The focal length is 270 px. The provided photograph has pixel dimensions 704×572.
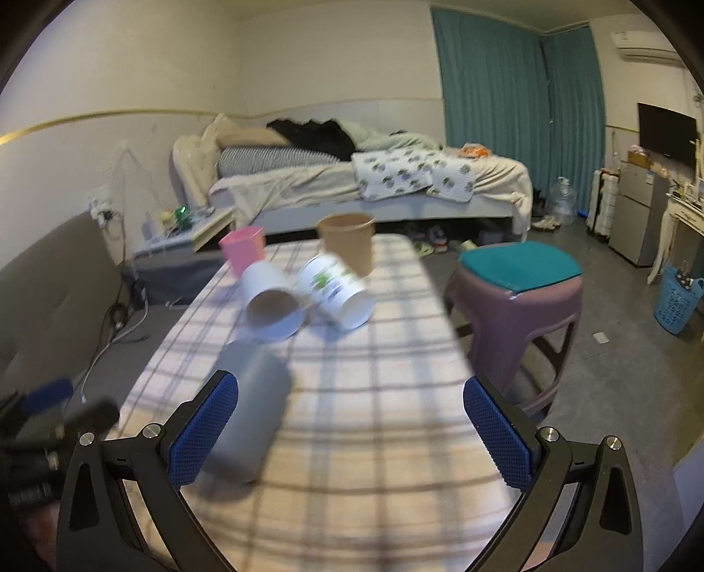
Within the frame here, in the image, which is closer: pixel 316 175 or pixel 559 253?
pixel 559 253

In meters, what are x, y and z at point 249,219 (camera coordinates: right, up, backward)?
(-0.583, 0.430, -1.425)

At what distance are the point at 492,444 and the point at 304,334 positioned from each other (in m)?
0.266

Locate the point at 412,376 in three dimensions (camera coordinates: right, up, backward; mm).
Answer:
(57, -77, -246)

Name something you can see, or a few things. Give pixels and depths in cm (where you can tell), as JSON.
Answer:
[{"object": "bed", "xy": [361, 185], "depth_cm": 135.1}, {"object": "teal seat", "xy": [519, 281], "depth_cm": 44.1}, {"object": "blue basket", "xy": [678, 299]}]

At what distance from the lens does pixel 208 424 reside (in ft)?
0.259

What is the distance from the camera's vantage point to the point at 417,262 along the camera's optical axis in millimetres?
444

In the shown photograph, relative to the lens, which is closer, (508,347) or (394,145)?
(508,347)

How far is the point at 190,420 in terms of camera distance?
0.069 meters

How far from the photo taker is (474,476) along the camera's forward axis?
15.1 centimetres

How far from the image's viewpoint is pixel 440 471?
6.36 inches

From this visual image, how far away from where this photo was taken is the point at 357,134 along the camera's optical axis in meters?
1.691

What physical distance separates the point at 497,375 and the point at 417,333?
12.40 inches

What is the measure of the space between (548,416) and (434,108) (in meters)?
2.928

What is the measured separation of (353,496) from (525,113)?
3740 mm

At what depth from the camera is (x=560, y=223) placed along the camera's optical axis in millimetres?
1961

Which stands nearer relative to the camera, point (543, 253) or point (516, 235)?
point (543, 253)

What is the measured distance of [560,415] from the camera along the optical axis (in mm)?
601
